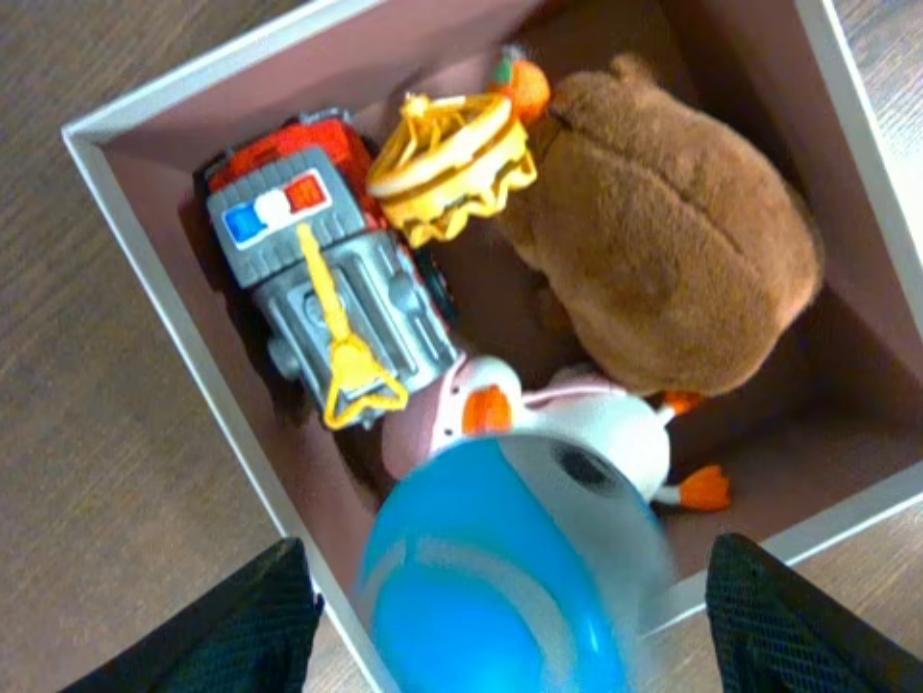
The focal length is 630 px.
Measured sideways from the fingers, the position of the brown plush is 3.8 centimetres to the right.
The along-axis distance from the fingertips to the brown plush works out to 9.5 centimetres.
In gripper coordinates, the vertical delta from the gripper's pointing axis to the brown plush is 2.9 centimetres up.
